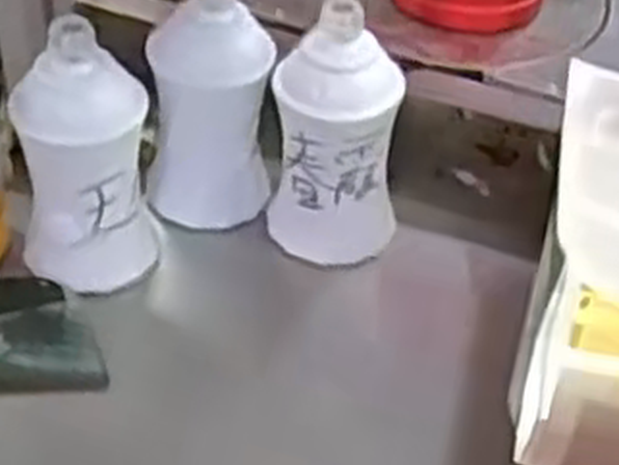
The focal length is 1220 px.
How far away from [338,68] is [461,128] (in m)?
0.124

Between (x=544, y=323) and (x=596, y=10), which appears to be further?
(x=596, y=10)

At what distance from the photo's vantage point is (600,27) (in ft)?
2.225

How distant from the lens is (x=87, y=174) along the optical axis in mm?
509

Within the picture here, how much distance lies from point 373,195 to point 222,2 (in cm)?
11.0

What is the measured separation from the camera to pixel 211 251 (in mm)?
578

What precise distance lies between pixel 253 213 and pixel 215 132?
4.7 cm

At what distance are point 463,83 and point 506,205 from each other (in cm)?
6.6

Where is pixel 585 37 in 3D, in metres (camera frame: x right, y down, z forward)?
(0.152, -0.108, 0.673)

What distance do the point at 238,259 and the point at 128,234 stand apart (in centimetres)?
6.2

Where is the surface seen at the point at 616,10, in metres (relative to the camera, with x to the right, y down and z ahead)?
(0.174, -0.126, 0.691)

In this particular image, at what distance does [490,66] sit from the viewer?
63.8 cm

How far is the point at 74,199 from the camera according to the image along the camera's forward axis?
51.1 centimetres

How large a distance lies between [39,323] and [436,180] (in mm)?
219

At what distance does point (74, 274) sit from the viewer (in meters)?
0.534

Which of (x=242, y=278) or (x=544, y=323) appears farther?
(x=242, y=278)

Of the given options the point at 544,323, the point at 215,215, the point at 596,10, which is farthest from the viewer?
the point at 596,10

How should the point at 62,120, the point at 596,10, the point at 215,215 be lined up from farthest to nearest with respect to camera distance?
the point at 596,10 → the point at 215,215 → the point at 62,120

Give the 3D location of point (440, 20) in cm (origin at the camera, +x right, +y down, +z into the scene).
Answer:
(7.3, -11.7, 67.3)

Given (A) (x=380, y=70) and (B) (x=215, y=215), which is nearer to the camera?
(A) (x=380, y=70)

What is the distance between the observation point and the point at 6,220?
21.71 inches

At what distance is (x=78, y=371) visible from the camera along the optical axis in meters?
0.507

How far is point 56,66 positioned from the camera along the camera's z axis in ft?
1.617
